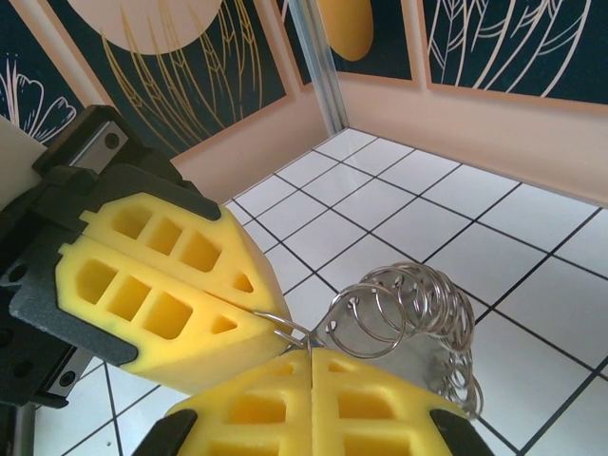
[request] How far back from the lens is pixel (219, 151)? Measure in metres. Reply in plain English.
[reply] About 0.756 metres from the camera.
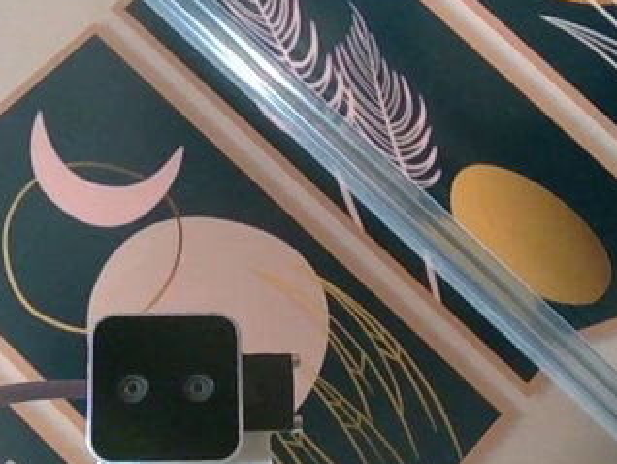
[request] How far back from the lens is pixel (278, 235)? Measure in metres. Reply in plain English.
[reply] About 0.835 metres from the camera.
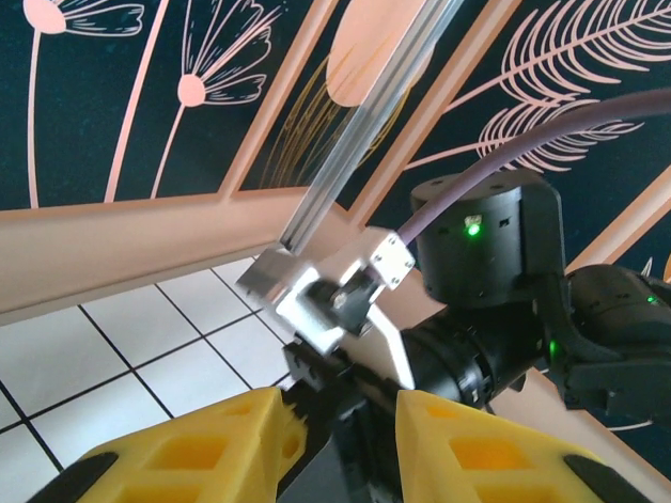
[request] How far back from the lens is pixel (550, 194)? Measure in metres. Reply in plain English.
[reply] About 0.201 metres from the camera.
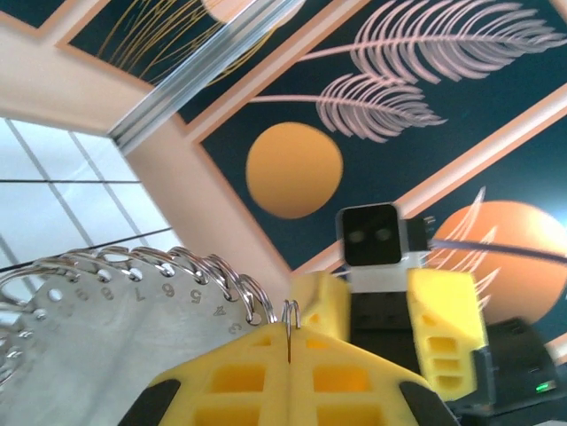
[request] How far back from the lens is pixel (59, 20)? Measure in metres. Reply in plain English.
[reply] About 0.407 metres from the camera.
